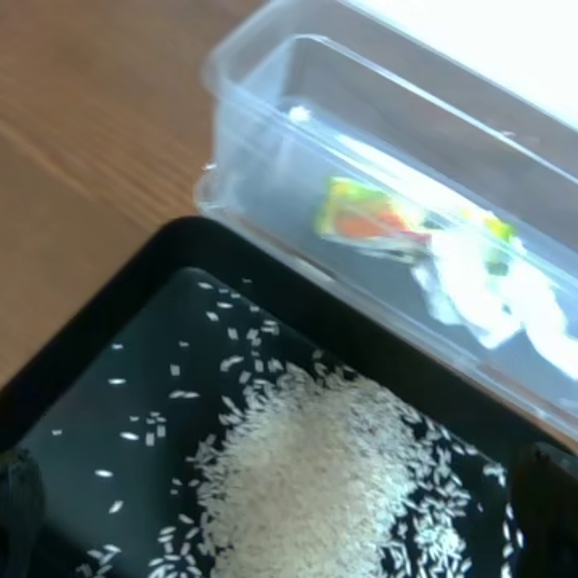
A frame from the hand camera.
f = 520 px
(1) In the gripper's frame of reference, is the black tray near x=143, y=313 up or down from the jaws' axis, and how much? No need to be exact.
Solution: down 73 millimeters
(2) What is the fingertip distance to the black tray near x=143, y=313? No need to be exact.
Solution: 221 millimeters
